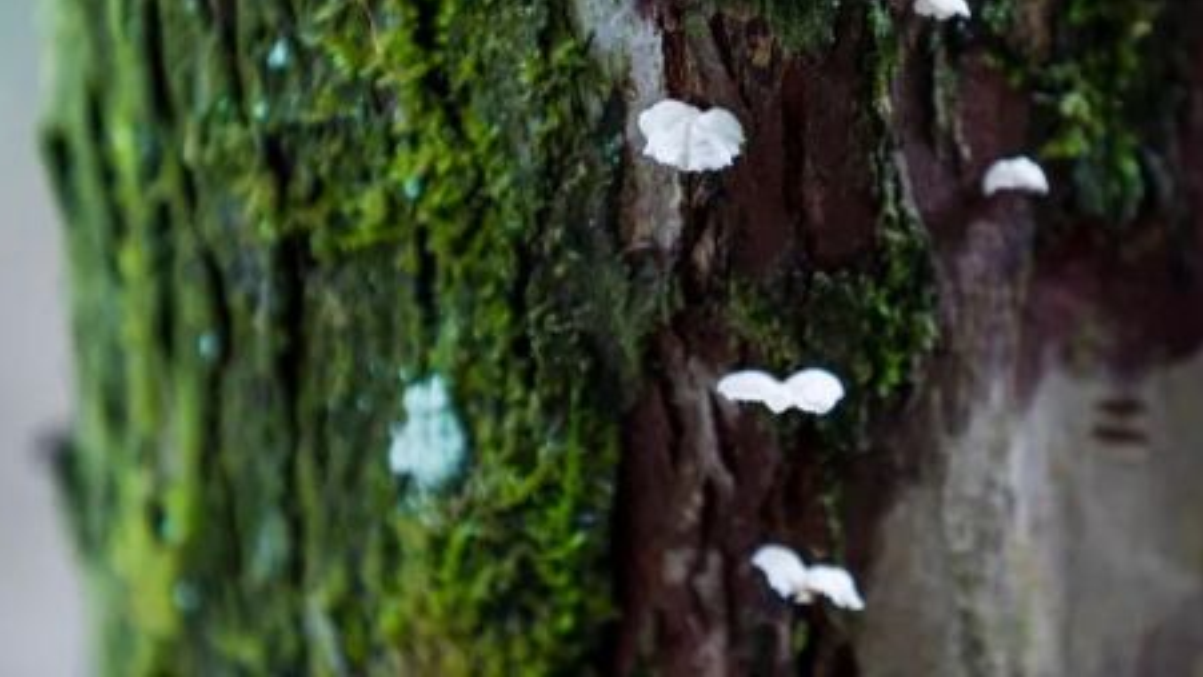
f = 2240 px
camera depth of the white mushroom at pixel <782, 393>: 33.9 cm.
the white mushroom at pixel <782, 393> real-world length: 1.9 cm.
